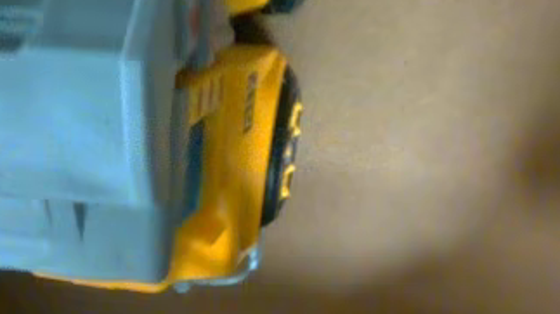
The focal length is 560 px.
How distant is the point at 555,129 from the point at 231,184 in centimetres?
8.2

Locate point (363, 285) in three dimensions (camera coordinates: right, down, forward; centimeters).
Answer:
(2.3, 3.5, 15.0)

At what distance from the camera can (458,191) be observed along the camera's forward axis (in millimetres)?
140

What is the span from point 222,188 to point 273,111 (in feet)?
0.07

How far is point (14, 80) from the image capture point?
64mm

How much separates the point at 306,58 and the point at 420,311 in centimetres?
7.5

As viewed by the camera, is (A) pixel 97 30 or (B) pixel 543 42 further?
(B) pixel 543 42

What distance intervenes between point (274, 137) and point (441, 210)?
52mm

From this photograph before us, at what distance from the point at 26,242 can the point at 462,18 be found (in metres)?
0.10

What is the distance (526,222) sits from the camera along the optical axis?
0.14 metres

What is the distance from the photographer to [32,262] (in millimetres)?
78

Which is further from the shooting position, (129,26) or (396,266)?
(396,266)

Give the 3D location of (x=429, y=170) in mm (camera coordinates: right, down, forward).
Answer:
(37, 4, 139)

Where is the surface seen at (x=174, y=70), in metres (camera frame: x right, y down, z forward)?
(-0.013, -0.011, 0.073)

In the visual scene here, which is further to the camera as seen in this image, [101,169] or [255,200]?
[255,200]

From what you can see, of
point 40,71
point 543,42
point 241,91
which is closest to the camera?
point 40,71

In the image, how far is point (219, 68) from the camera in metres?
0.09

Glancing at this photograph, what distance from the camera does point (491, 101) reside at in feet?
0.44

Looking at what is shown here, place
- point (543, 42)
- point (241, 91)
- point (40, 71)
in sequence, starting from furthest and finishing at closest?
point (543, 42) → point (241, 91) → point (40, 71)

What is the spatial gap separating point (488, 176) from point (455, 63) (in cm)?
2.9

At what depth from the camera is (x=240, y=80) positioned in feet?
0.33

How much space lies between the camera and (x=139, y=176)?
6.8 centimetres

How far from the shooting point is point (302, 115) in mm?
137
